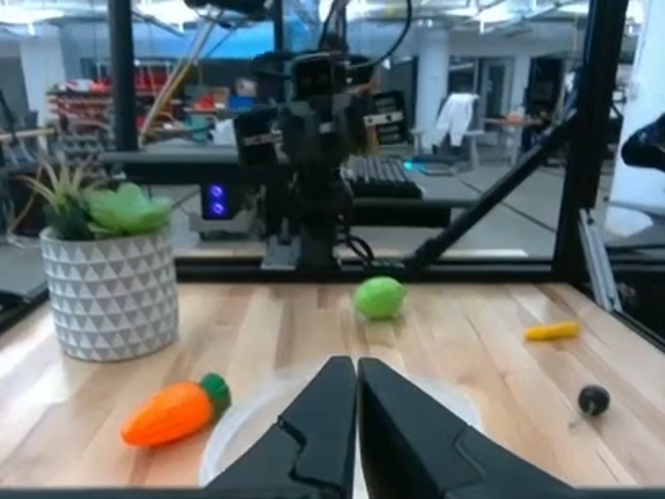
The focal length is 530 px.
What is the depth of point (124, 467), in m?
0.38
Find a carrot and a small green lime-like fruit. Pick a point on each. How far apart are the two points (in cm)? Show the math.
Carrot: at (184, 406), depth ≈ 42.0 cm
Small green lime-like fruit: at (380, 291), depth ≈ 64.9 cm
Difference across the image ≈ 20.8 cm
Depth difference = 64.9 - 42.0 = 22.9 cm
Straight-line distance = √(difference across the image² + depth difference²) = √(20.8² + 22.9²) = 30.9 cm
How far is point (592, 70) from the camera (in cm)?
70.4
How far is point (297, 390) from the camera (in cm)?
45.7
